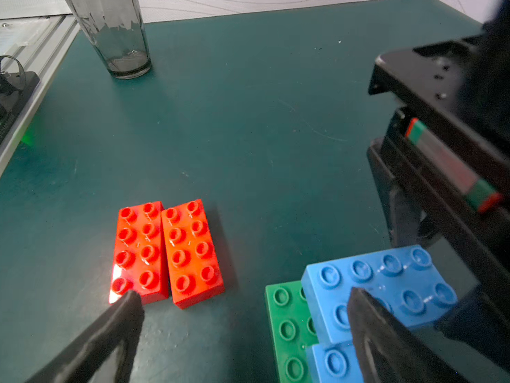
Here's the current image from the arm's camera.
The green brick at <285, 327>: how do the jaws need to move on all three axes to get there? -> right by 2.9 cm, then down by 4.8 cm, then forward by 2.2 cm
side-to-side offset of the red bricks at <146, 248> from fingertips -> left by 6.4 cm
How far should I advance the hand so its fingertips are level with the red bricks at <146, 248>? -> approx. 6.2 cm
